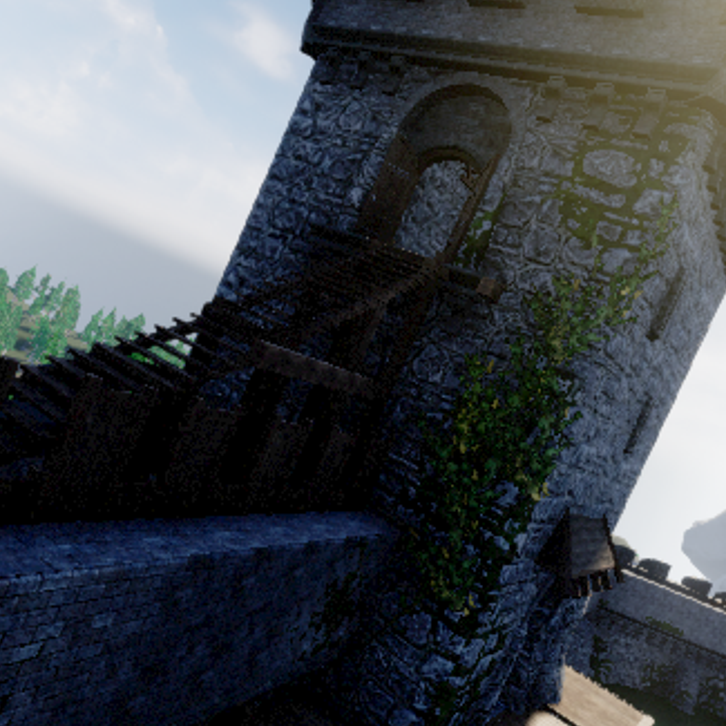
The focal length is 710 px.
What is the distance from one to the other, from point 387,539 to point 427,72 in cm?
1083

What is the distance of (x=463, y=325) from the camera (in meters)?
15.5

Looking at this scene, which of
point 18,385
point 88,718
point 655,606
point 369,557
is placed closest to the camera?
point 88,718

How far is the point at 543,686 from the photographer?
68.7ft

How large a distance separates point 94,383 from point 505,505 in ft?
30.8

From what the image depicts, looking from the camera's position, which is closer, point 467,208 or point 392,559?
point 392,559

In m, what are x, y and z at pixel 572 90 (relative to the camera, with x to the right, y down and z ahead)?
(4.29, -5.70, 15.42)

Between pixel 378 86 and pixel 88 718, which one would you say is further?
pixel 378 86

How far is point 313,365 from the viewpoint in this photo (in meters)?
11.5

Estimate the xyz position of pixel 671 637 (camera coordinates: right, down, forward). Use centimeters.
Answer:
(1983, 1791, 4948)

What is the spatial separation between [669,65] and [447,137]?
15.8ft

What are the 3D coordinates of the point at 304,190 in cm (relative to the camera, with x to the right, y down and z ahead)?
(-155, -443, 1822)

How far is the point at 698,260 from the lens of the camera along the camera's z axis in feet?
57.9

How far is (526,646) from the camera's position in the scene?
1986 centimetres

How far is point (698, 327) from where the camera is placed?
20.9 m

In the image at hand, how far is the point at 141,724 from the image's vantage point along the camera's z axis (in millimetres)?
8972

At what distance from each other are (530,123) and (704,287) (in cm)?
718

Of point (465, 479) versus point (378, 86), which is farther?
point (378, 86)

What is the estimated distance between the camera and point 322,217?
1779cm

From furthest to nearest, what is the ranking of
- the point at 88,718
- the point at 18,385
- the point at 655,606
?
the point at 655,606
the point at 18,385
the point at 88,718

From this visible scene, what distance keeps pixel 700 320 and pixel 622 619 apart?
33.6 metres

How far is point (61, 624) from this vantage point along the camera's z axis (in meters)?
6.86

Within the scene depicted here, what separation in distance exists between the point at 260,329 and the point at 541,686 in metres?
15.1
